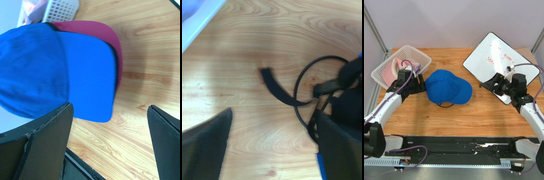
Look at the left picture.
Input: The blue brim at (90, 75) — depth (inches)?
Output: 9.7 inches
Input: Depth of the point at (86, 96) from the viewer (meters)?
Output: 0.252 meters
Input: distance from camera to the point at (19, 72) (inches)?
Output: 10.2 inches
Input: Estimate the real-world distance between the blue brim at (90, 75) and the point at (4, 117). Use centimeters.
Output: 72.8 centimeters
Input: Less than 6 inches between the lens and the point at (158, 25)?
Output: no
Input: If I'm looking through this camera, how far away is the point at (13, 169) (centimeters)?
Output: 6.8 centimeters
